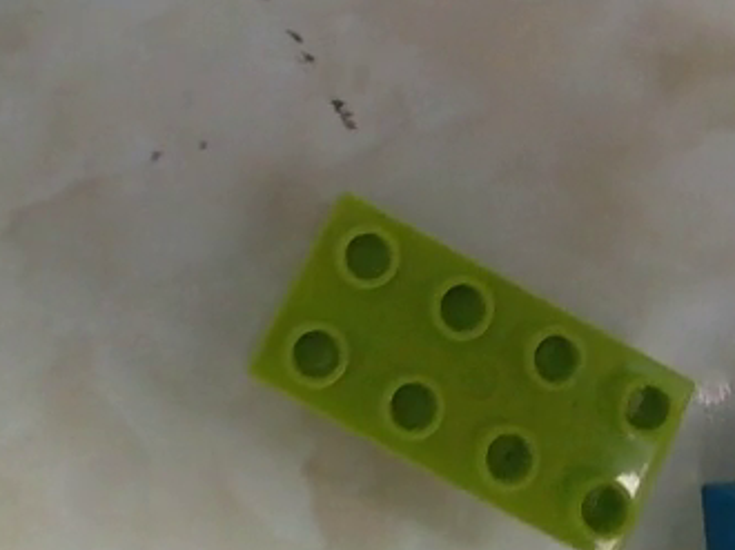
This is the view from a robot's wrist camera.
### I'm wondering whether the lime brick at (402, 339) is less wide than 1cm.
No

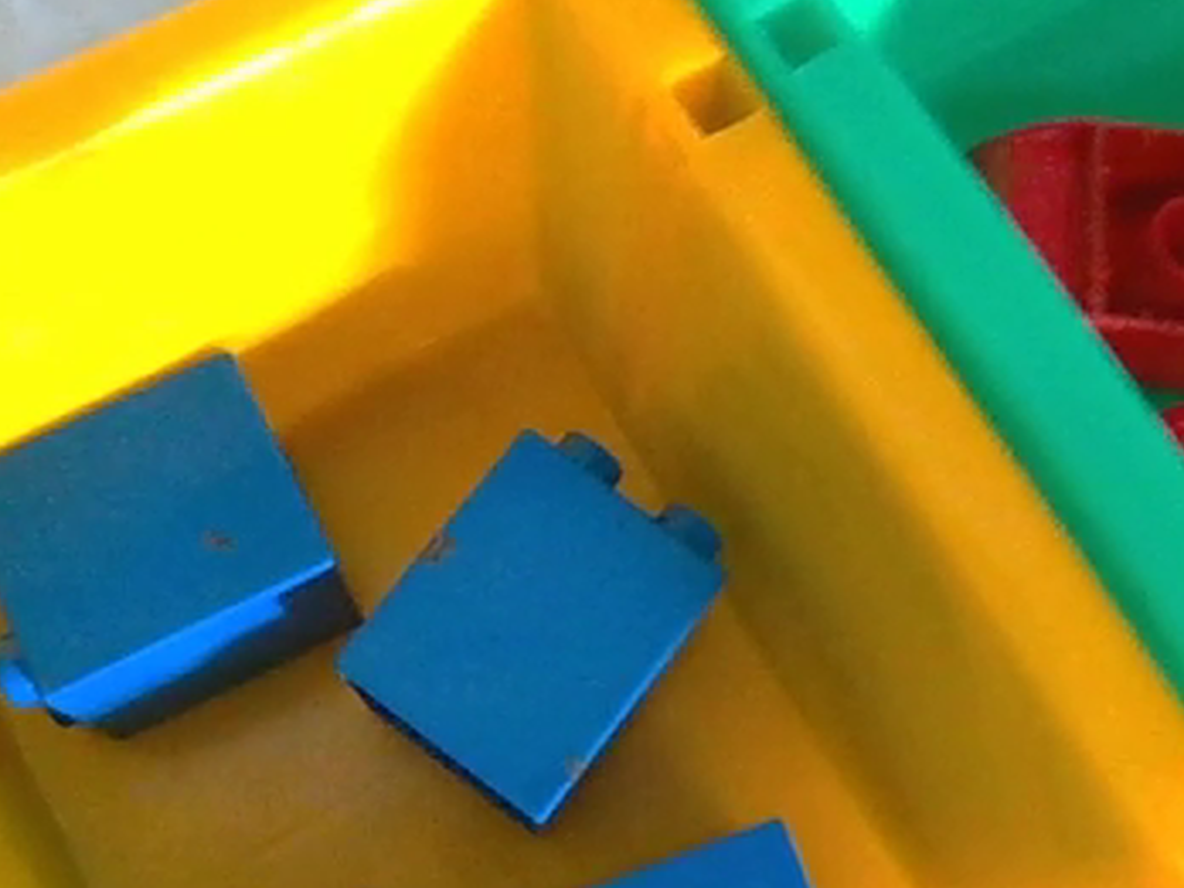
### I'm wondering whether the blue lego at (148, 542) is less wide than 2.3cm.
No

